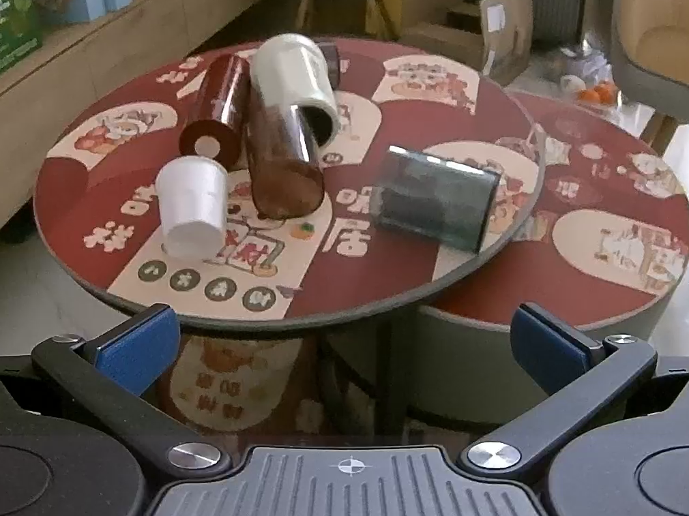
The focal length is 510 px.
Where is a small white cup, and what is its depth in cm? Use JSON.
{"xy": [192, 207], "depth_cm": 37.4}
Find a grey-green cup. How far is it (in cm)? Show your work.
Position in the image: (434, 202)
Endpoints: (421, 236), (444, 159)
Apparent span = √((444 - 421)² + (236 - 159)²) = 80 px
True span ≈ 6.6 cm
Depth = focal length · true span / apparent span = 510 · 6.6 / 80 = 42.1 cm
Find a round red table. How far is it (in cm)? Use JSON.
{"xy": [110, 187], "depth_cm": 48.6}
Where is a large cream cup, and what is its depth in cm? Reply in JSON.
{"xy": [296, 81], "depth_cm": 50.1}
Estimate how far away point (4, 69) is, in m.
0.806
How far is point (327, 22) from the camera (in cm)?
199.7
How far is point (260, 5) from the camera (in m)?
2.001
